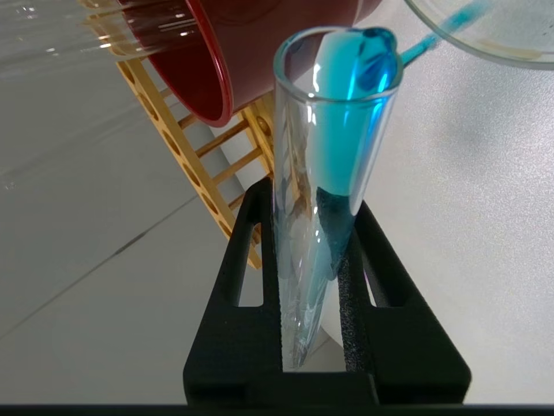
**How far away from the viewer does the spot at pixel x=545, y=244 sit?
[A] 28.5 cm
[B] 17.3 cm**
B

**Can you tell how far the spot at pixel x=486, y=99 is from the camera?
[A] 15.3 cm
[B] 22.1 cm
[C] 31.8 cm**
A

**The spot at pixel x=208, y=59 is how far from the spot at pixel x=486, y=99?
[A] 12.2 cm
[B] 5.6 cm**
A

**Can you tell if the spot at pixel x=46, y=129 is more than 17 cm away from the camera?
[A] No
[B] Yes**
B

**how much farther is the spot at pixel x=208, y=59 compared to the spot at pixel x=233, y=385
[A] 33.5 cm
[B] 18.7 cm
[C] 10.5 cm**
C

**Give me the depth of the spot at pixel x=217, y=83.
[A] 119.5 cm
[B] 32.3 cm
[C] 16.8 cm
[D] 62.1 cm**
C

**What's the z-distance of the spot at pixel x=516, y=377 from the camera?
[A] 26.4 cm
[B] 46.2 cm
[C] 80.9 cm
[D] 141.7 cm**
A

